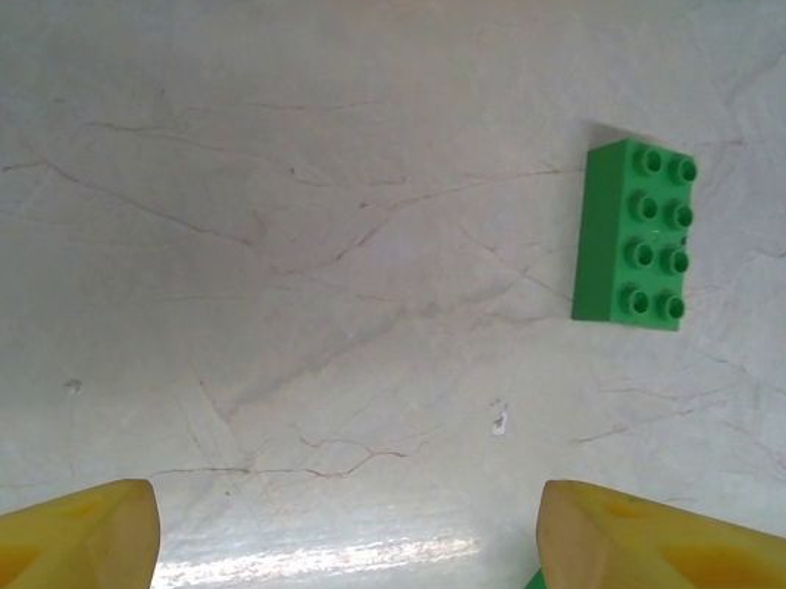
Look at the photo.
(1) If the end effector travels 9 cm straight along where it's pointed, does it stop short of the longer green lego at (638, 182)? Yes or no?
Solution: Yes
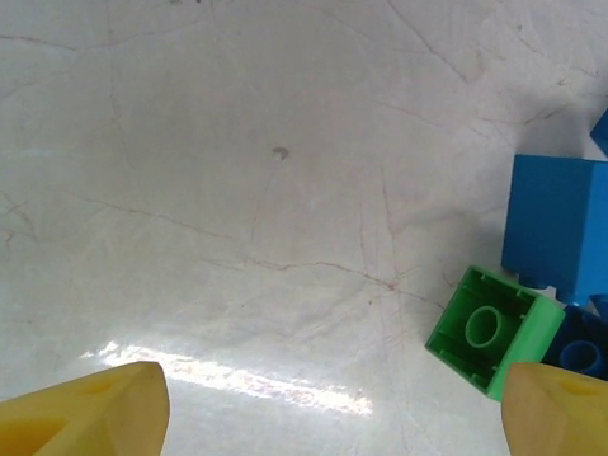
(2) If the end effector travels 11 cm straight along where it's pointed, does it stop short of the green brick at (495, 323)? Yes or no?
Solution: No
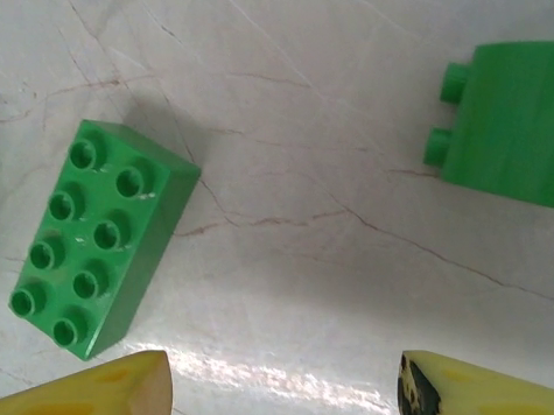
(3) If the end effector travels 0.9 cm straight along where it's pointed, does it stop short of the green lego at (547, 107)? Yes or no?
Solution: Yes
